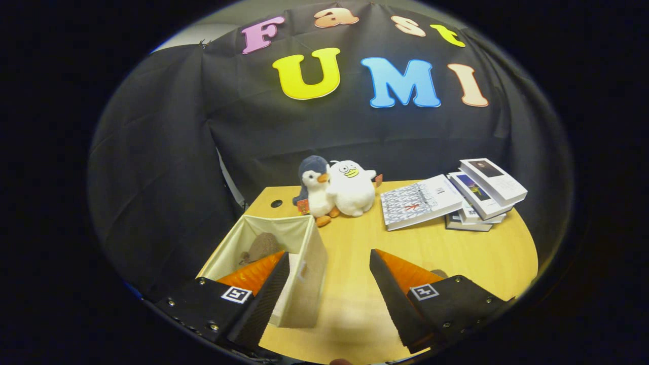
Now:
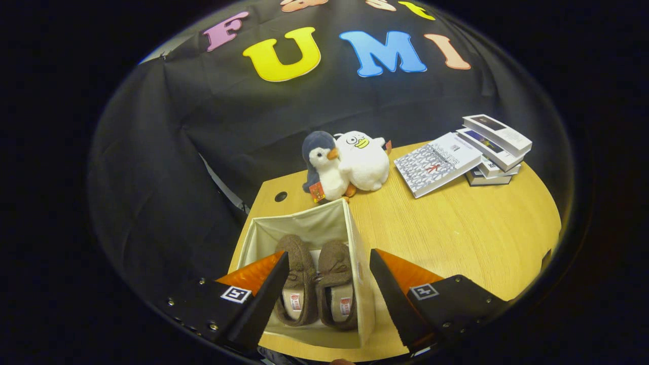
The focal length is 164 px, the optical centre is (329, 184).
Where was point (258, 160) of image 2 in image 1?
[266, 167]
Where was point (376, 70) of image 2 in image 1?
[389, 102]
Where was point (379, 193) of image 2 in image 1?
[358, 219]
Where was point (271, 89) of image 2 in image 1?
[290, 104]
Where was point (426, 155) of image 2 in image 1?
[411, 193]
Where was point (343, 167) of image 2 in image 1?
[329, 191]
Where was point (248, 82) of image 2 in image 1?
[272, 93]
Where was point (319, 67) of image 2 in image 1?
[336, 91]
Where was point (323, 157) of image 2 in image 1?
[314, 179]
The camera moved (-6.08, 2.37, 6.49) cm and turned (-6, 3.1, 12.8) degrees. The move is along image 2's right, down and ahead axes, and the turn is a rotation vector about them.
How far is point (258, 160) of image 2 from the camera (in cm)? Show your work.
Same point in image 1: (266, 167)
Lens distortion: small
With the camera's turn undone = (266, 167) rotated by (6, -3.1, -12.8) degrees = (251, 165)
Parallax in x = 251 − 258 = -7 px, too small to triangulate
Depth ≈ 70.2 cm
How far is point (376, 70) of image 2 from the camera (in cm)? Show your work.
Same point in image 1: (389, 102)
Lens distortion: too large to triangulate
Depth ≈ 45.3 cm
